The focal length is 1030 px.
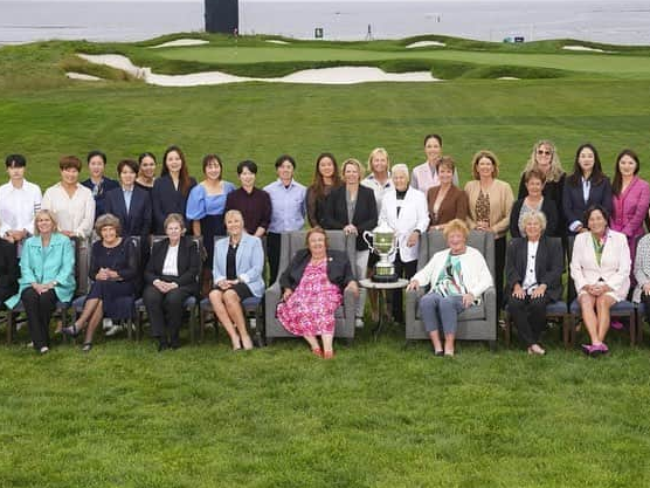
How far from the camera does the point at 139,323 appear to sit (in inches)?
355

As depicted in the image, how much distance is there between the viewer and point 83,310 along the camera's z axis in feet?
29.4

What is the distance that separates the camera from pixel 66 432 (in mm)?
6758

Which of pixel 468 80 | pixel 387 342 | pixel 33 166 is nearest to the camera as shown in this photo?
pixel 387 342

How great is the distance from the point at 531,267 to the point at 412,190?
1306 millimetres

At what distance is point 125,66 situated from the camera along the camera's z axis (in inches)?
1464

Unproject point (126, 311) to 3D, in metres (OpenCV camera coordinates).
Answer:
(-1.69, 0.58, 8.92)

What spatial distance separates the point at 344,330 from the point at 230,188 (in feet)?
6.96

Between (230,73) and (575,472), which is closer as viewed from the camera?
(575,472)

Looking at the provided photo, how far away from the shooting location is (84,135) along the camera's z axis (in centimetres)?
2208

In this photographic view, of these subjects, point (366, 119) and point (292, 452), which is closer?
point (292, 452)

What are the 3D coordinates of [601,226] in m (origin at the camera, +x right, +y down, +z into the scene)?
(2.32, -0.15, 8.54)

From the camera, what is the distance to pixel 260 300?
8.86 m

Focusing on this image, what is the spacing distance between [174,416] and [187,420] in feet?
0.48

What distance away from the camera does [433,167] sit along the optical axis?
969 centimetres

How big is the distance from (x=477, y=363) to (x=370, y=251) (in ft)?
5.92

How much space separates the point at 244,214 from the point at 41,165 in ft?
35.5

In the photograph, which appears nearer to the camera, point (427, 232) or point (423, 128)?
point (427, 232)

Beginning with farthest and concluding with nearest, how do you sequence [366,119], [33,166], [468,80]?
[468,80], [366,119], [33,166]

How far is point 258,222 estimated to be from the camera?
951cm

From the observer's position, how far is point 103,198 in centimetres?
974

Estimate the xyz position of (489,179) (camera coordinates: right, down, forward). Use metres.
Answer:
(1.50, -0.59, 9.34)

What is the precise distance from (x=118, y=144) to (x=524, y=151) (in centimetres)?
810
